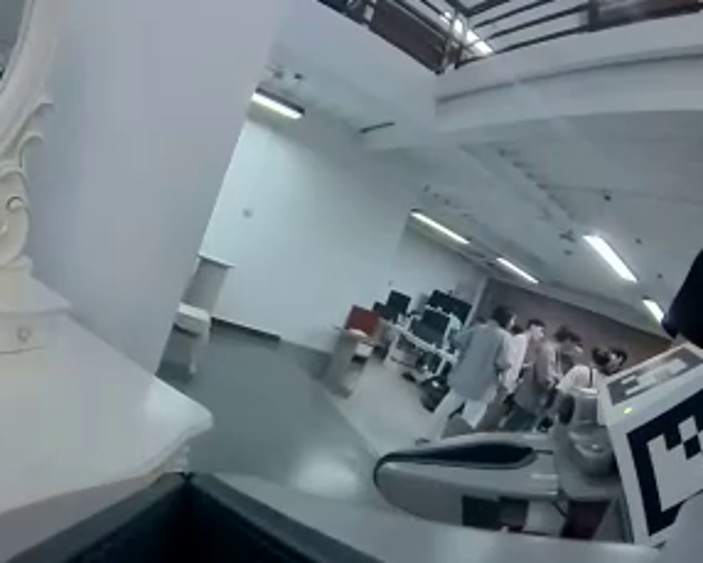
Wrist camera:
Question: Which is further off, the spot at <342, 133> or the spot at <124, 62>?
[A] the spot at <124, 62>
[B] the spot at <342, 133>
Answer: [B] the spot at <342, 133>

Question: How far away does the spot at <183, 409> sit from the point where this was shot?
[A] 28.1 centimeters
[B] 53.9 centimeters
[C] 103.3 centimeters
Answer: [B] 53.9 centimeters

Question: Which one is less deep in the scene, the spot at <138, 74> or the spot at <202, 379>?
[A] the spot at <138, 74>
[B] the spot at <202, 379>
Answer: [A] the spot at <138, 74>

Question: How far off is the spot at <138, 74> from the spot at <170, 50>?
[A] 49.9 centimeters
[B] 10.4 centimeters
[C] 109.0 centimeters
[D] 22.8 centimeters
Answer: [B] 10.4 centimeters

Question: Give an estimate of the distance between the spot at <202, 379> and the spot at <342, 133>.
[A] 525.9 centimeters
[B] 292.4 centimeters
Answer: [B] 292.4 centimeters

